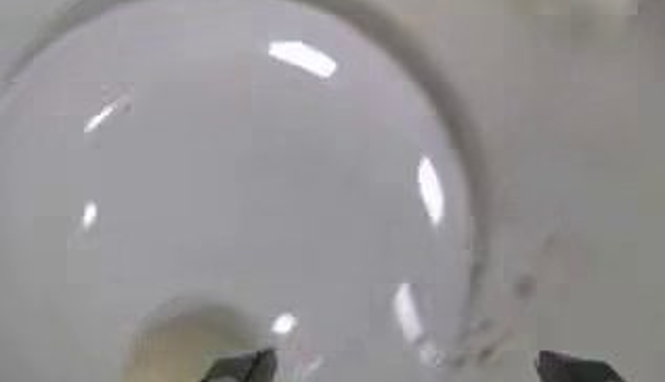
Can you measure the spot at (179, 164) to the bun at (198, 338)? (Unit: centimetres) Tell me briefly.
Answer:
Around 11.4 centimetres.
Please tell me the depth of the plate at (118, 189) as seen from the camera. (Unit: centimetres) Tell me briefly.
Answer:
44.3 centimetres, roughly.
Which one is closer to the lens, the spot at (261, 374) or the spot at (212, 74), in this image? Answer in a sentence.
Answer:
The spot at (261, 374) is nearer the lens.
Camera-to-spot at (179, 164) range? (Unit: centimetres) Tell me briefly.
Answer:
Estimated at 44.7 centimetres.
